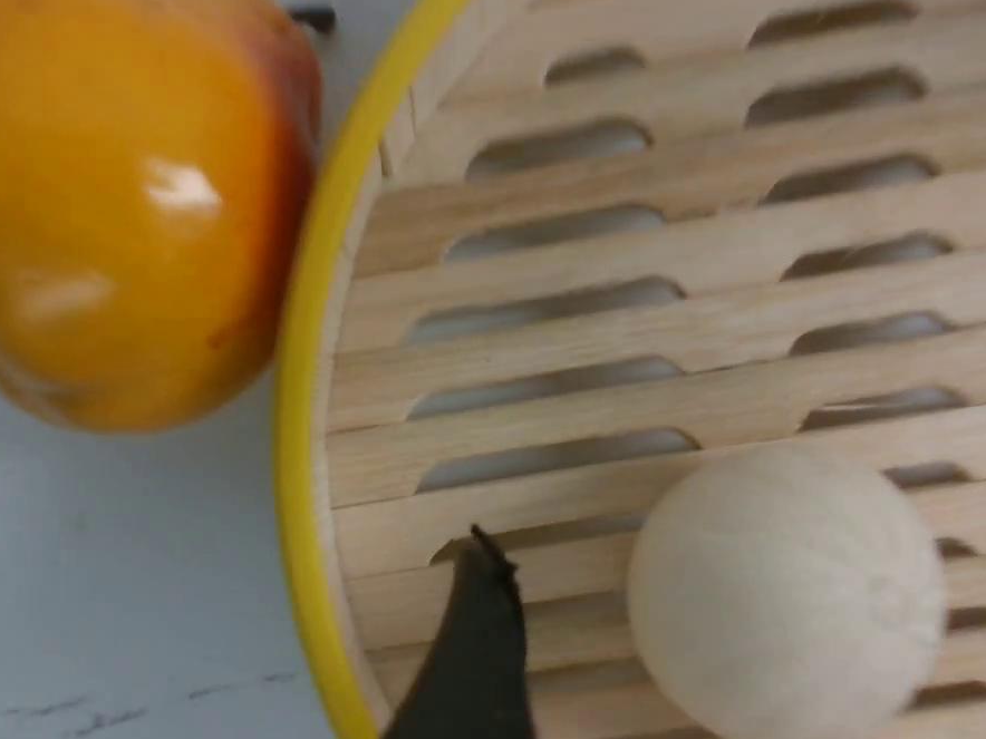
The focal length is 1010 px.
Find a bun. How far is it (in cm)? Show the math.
Pixel: (784, 596)
Endpoints: (626, 598), (947, 598)
Size in pixels = 947 - 626 = 321 px
Physical size ≈ 5.4 cm
Depth = focal length × physical size / size in pixels = 1010 × 5.4 / 321 = 17.0 cm
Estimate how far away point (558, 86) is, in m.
0.20
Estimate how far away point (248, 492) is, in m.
0.23
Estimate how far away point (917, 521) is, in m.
0.18
